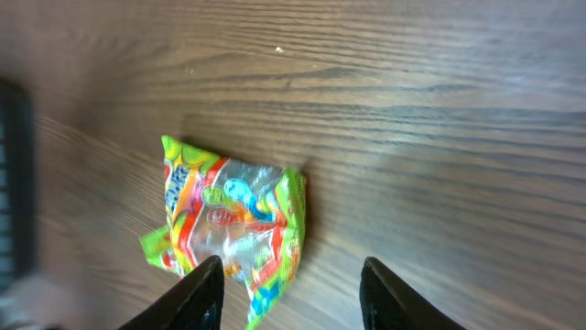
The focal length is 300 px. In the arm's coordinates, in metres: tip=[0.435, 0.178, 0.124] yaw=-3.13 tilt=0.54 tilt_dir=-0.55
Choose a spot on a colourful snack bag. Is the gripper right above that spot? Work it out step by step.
Colourful snack bag: pixel (234, 201)
Spot straight below the gripper: (374, 189)
Error right in the picture: about -0.104 m
Error up in the picture: about -0.016 m
Picture right, in the arm's axes = (cos(yaw), sin(yaw)) = (cos(-3.13), sin(-3.13)) = (-1.000, -0.012)
Picture up, in the arm's axes = (-sin(yaw), cos(yaw)) = (0.012, -1.000)
Move = error right * picture right + error up * picture up = -0.104 * (-1.000, -0.012) + (-0.016) * (0.012, -1.000) = (0.104, 0.017) m
Target = tip + move = (0.435, 0.178) + (0.104, 0.017) = (0.539, 0.195) m
Length of the move = sqrt(0.104^2 + 0.017^2) = 0.105 m
Lined up (within 0.02 m)? 0.105 >= 0.02, so no
